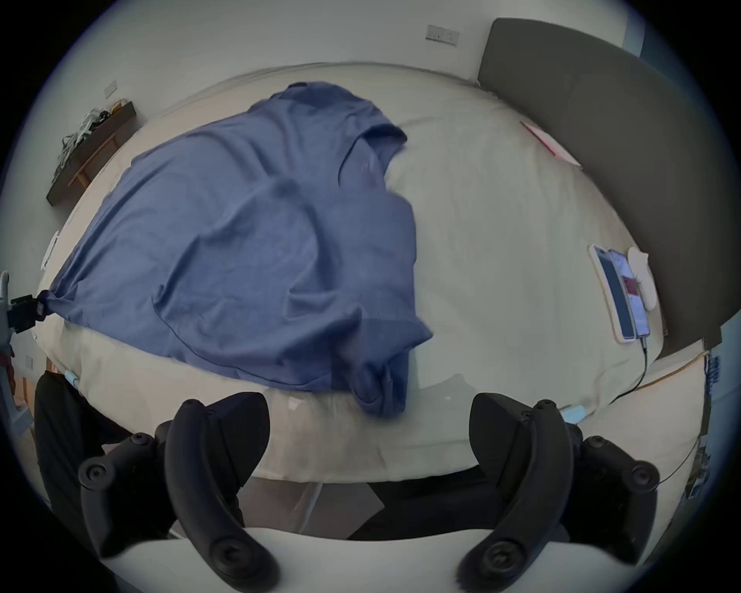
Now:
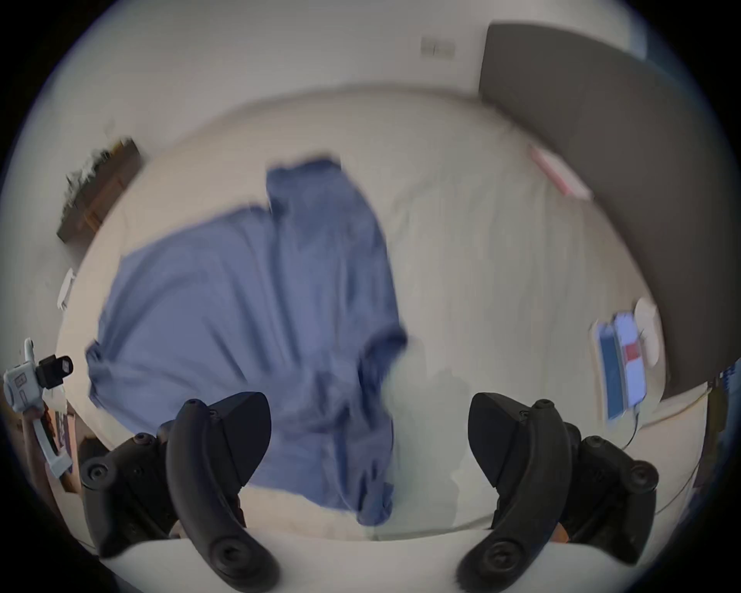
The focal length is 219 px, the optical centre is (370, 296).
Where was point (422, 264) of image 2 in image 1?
[423, 164]
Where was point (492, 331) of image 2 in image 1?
[495, 223]
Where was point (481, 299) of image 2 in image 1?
[481, 197]
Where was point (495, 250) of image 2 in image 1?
[491, 169]
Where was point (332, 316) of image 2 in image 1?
[331, 189]
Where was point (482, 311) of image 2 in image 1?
[483, 206]
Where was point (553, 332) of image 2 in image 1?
[554, 242]
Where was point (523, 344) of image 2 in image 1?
[527, 242]
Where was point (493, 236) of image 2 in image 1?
[488, 161]
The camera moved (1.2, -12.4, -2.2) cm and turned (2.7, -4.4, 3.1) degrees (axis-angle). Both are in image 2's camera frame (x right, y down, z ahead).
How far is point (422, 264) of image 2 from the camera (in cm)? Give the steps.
In image 1: (423, 164)
Lens distortion: too large to triangulate
Depth by eye ≈ 27.1 cm
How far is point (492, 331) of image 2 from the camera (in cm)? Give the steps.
In image 1: (495, 223)
Lens distortion: too large to triangulate
Depth by eye ≈ 23.1 cm
